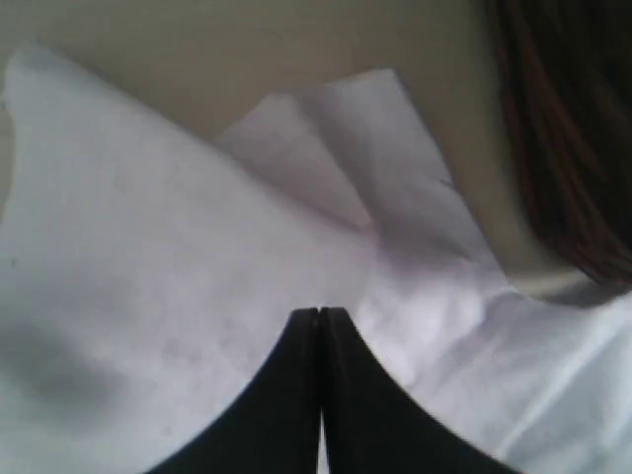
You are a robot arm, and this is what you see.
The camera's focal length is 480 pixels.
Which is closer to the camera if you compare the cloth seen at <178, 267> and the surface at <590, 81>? The surface at <590, 81>.
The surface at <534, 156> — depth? 16.9cm.
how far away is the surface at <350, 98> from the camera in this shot 18.5cm.
